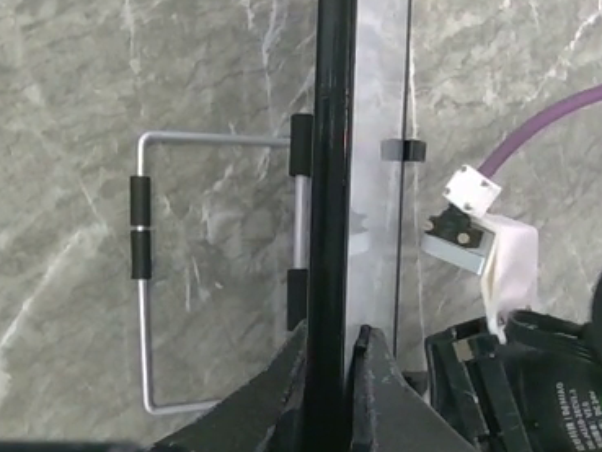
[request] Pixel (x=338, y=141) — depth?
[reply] 10.1 cm
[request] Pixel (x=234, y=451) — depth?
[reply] 7.6 cm
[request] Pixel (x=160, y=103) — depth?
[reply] 36.5 cm
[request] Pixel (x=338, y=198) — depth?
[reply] 10.1 cm
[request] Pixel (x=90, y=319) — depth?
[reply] 34.2 cm
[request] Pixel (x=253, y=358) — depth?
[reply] 37.6 cm
